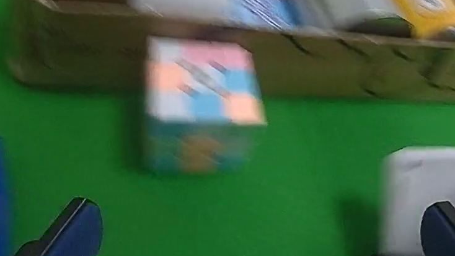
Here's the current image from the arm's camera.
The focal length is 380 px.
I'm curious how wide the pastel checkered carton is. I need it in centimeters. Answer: Best guess: 6.4cm.
